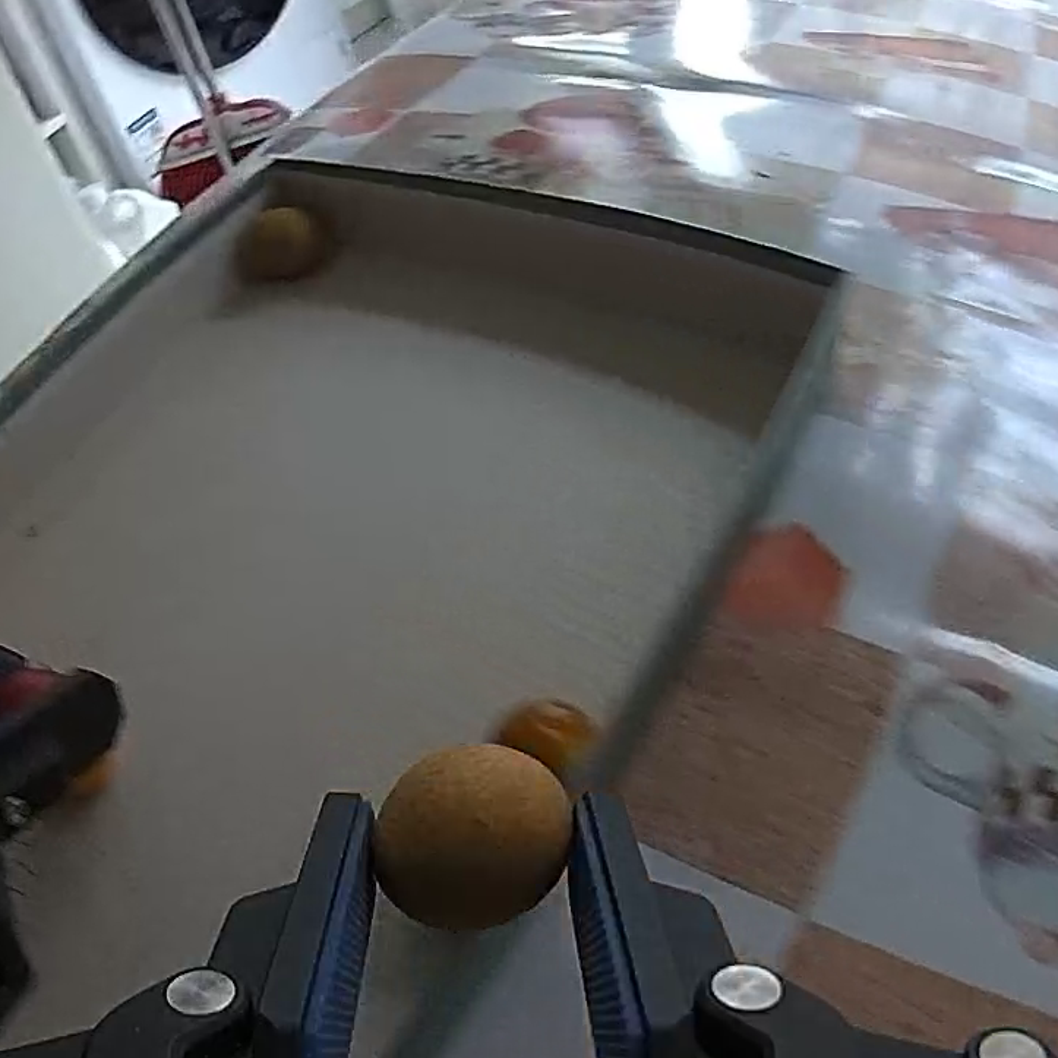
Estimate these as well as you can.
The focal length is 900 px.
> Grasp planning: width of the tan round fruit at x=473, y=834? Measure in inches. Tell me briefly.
The estimated width of the tan round fruit at x=473, y=834 is 1.0 inches.
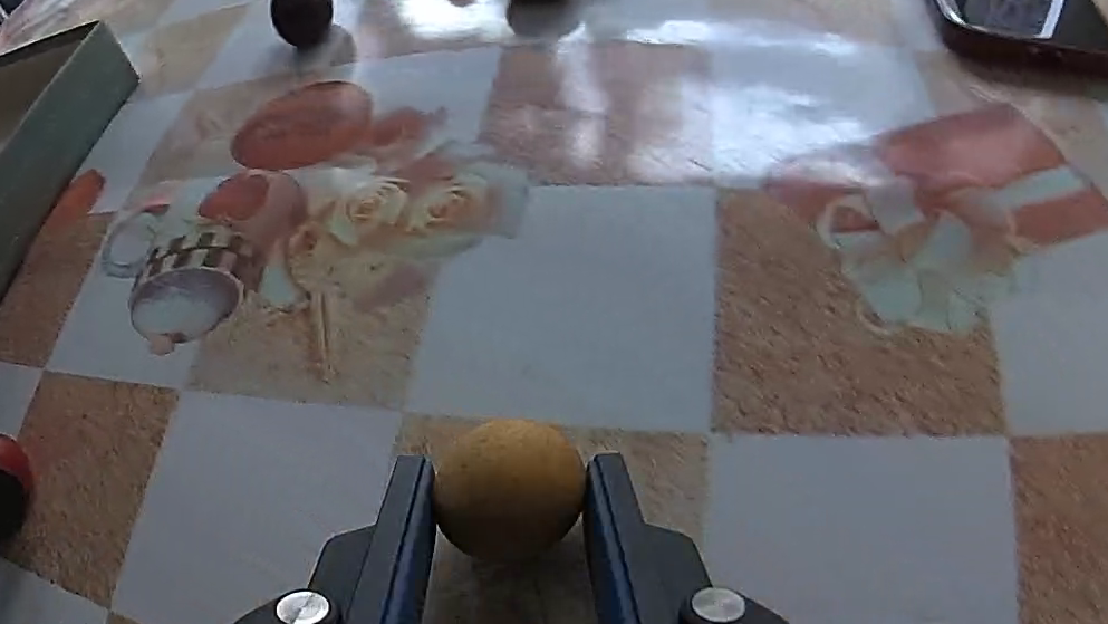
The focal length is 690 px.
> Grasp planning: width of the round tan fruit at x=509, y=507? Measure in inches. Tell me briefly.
The estimated width of the round tan fruit at x=509, y=507 is 1.0 inches.
